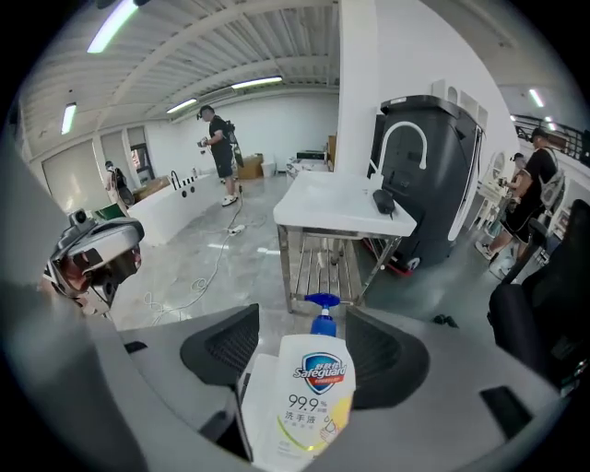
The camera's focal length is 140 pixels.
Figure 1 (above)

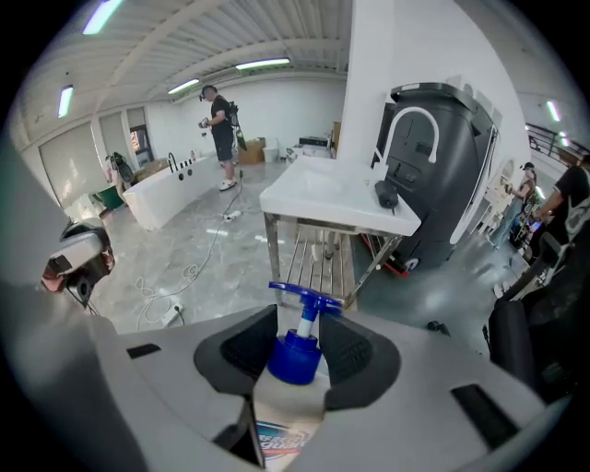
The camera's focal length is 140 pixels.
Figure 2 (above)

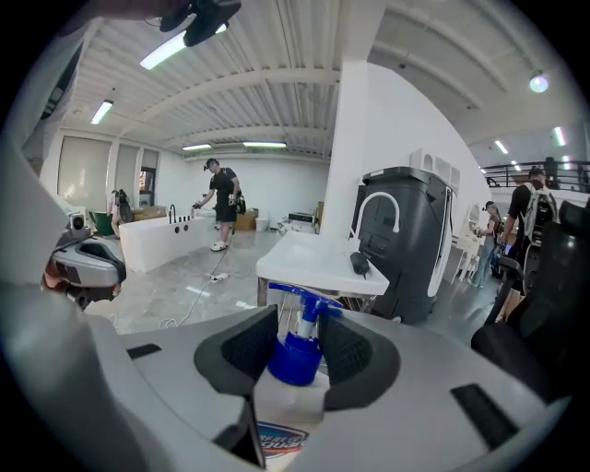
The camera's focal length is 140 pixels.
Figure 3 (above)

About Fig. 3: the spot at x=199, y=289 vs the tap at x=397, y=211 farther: the spot at x=199, y=289
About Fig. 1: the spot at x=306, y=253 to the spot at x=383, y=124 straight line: 1.31 m
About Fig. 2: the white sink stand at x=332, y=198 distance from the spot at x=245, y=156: 4.95 m
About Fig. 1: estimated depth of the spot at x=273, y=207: 2.51 m
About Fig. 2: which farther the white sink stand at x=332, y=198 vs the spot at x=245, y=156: the spot at x=245, y=156
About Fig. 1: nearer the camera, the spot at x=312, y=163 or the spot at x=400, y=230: the spot at x=400, y=230
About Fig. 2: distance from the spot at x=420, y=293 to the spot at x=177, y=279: 1.97 m
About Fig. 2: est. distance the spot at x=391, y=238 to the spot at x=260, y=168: 4.25 m
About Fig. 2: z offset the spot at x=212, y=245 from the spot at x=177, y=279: 0.36 m
